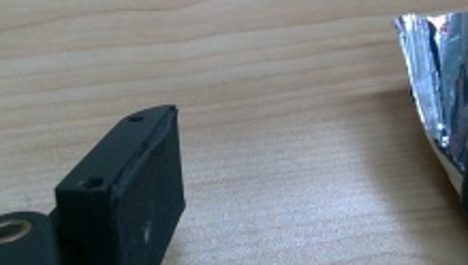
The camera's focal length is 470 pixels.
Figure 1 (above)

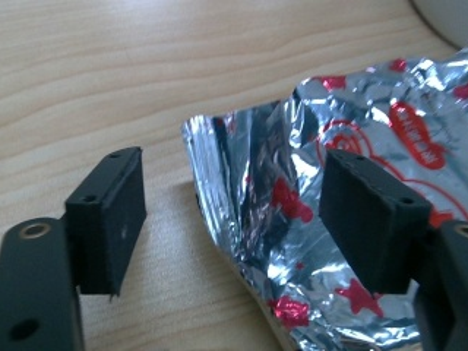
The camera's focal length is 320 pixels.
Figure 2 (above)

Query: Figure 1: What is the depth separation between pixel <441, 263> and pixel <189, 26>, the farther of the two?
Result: 40 mm behind.
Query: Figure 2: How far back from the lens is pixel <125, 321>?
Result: 98 mm from the camera.
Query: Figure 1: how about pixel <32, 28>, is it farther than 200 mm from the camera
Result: No.
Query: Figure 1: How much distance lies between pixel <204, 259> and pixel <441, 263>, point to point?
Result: About 68 mm apart.
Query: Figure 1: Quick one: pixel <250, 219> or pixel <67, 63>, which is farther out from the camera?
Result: That would be pixel <67, 63>.
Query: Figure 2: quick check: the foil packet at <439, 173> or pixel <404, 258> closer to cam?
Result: Pixel <404, 258>, by the look of it.
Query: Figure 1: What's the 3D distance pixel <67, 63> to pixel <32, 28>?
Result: Straight line: 18 mm.
